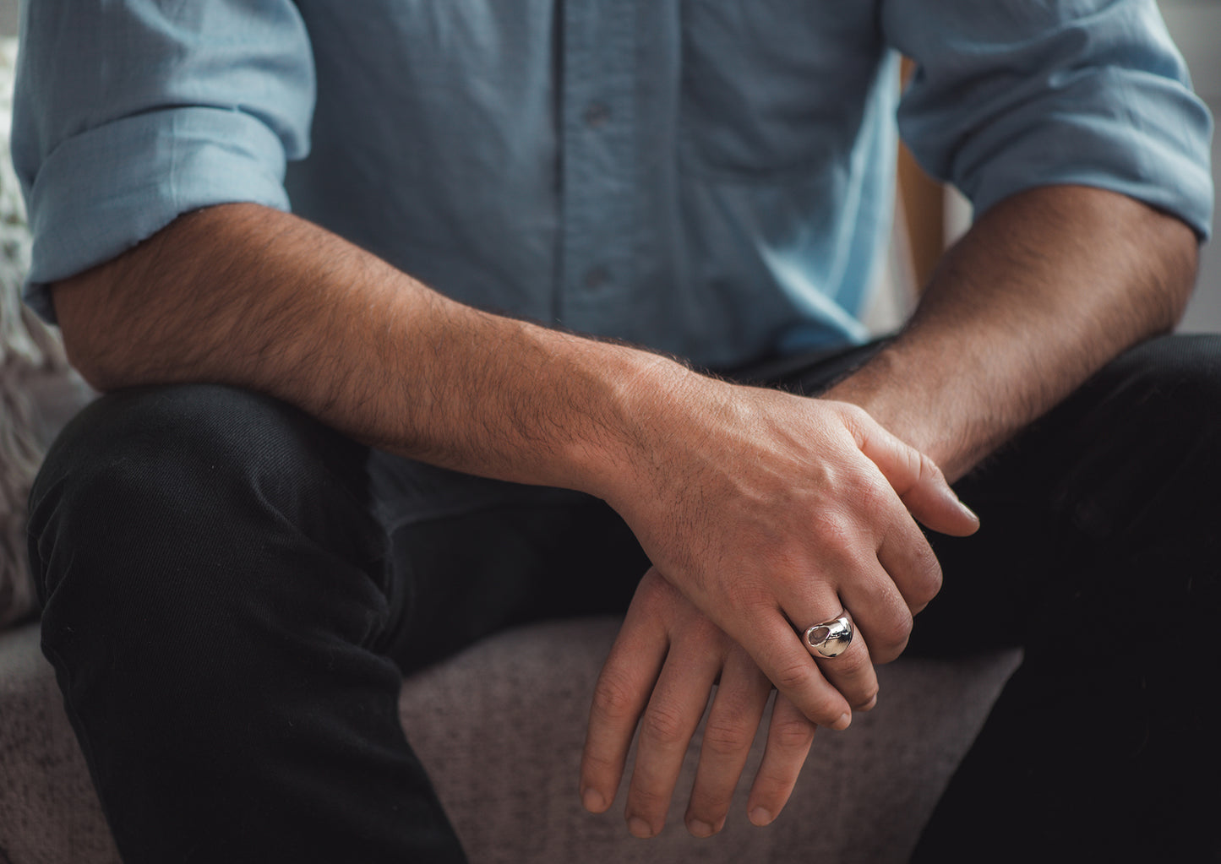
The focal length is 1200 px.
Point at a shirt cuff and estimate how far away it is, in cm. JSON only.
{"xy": [142, 184], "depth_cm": 63.9}
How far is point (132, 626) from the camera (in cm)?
51.2
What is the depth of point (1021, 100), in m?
0.789
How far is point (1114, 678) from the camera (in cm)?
59.0
